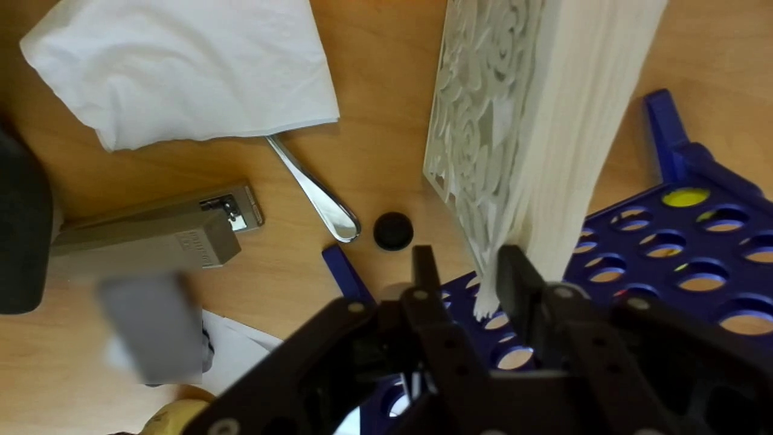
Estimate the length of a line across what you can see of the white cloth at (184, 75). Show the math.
Physical size ≈ 16.1 cm
Opposite edges: (40, 75), (330, 75)
Apparent size = 330 − 40 = 290 px
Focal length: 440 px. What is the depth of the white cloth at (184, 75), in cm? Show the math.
Depth = focal length × physical size / apparent size = 440 × 16.1 / 290 = 24.4 cm
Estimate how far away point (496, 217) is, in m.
0.17
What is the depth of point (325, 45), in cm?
28.3
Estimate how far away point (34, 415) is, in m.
0.41
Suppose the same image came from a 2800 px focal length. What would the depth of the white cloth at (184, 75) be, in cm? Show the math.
Depth = focal length × physical size / apparent size = 2800 × 16.1 / 290 = 155.4 cm
